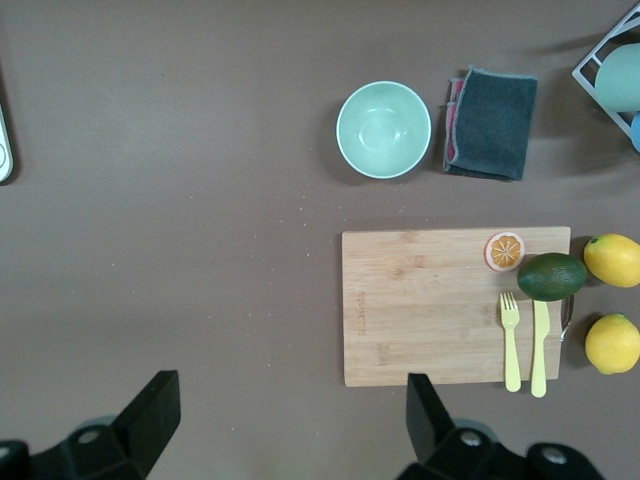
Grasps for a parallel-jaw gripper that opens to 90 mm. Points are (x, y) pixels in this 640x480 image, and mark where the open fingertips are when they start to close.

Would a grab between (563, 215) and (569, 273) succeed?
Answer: No

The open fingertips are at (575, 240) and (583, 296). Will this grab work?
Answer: No

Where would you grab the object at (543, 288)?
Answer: [[525, 298], [574, 252]]

